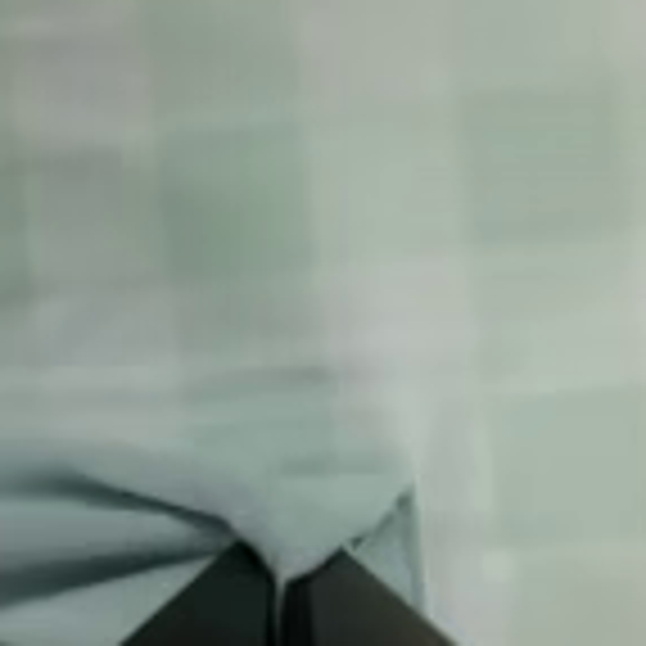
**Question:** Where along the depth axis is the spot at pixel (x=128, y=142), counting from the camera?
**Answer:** 28.4 cm.

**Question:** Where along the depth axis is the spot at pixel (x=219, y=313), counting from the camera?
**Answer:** 28.1 cm.

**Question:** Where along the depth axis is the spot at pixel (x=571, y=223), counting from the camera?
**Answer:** 27.2 cm.

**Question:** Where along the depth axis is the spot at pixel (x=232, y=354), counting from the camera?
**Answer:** 28.2 cm.

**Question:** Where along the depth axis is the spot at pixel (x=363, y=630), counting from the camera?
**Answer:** 14.3 cm.

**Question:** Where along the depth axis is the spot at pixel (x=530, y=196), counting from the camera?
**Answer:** 27.3 cm.

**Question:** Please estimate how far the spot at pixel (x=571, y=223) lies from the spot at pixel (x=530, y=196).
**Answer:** 1.3 cm.

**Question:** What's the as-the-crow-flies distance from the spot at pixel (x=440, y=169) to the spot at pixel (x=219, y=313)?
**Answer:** 7.0 cm.

